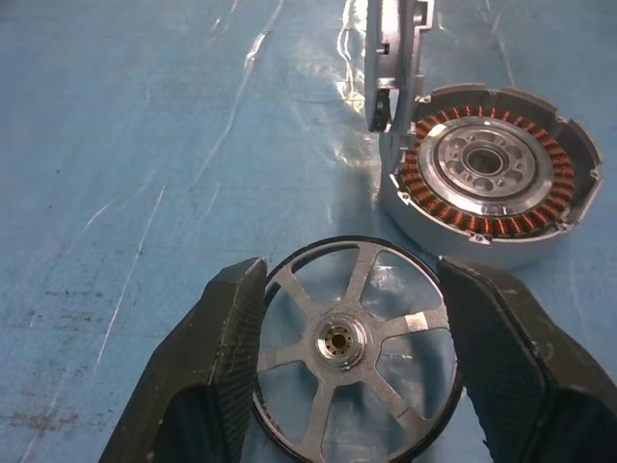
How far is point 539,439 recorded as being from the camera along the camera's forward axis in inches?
2.47

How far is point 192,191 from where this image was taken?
8.24 inches

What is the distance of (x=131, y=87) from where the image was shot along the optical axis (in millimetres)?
261

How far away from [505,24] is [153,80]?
0.259 meters

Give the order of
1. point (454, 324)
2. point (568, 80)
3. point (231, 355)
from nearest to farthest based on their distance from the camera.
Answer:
point (231, 355) < point (454, 324) < point (568, 80)

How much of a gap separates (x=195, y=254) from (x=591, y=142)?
0.626 ft

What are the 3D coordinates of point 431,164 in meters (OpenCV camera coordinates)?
(0.056, -0.032, 0.176)

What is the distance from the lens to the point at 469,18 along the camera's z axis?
284 mm

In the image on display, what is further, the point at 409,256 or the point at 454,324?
the point at 409,256

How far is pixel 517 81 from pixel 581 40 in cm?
7.1

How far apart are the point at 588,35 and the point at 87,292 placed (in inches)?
14.18

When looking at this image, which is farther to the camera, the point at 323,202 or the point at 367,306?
the point at 323,202

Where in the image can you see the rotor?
(356, 338)

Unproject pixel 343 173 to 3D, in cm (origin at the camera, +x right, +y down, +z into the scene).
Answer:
(1.8, -3.4, 21.0)

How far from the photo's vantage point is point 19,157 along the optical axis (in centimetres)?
23.6

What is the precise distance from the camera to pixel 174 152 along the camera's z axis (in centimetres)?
22.6

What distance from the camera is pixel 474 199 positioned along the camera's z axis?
6.44 inches

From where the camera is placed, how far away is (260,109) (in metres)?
0.241
